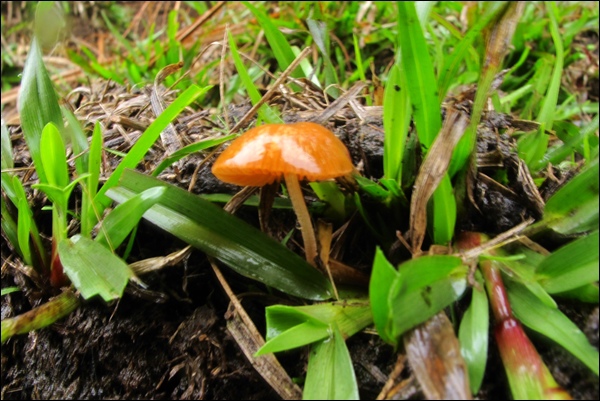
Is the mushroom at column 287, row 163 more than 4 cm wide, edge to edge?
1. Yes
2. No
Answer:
2
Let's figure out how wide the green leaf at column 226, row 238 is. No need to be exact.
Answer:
1 cm.
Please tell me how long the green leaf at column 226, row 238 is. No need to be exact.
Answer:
5 cm.
